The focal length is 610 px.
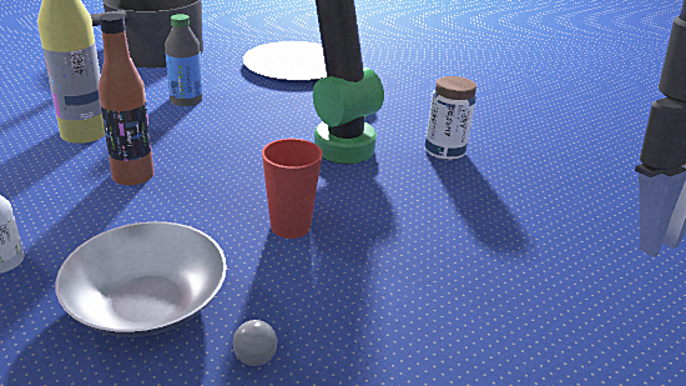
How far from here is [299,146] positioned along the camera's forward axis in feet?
2.478

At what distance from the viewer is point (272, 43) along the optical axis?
1.308 metres

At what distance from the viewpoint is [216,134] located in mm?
981

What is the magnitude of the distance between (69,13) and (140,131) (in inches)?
8.18

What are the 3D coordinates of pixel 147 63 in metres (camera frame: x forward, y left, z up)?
(1.195, 0.394, 0.262)

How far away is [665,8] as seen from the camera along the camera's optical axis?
1.738 metres

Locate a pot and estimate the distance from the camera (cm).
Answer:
(152, 24), 115.2 cm

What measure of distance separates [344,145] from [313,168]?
0.671ft

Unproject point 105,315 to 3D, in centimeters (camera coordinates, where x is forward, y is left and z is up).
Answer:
(62.2, 24.9, -12.8)

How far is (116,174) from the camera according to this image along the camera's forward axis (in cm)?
83.2

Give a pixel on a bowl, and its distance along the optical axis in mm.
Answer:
(141, 279), 673 mm

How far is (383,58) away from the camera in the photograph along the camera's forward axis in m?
1.312

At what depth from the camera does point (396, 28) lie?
1488 mm

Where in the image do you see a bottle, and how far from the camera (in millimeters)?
[69, 50], 849 millimeters

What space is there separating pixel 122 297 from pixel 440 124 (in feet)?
1.697

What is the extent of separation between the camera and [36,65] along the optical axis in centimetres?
118.1

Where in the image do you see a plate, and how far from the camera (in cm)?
(287, 60), 126.1 cm
